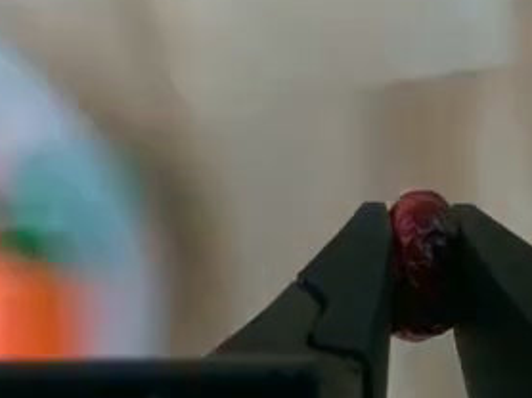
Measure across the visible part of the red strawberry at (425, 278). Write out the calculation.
Actual size ≈ 2.3 cm
Edge pixels: (423, 192), (428, 337)
Size in pixels = √((428 - 423)² + (337 - 192)²) = 145 px
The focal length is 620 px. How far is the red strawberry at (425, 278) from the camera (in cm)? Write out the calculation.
Depth = focal length · actual size / size in pixels = 620 · 2.3 / 145 = 9.8 cm
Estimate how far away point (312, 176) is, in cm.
18.5
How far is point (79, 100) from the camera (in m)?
0.198
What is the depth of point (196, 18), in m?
0.187
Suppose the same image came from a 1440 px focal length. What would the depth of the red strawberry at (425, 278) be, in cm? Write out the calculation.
Depth = focal length · actual size / size in pixels = 1440 · 2.3 / 145 = 22.8 cm
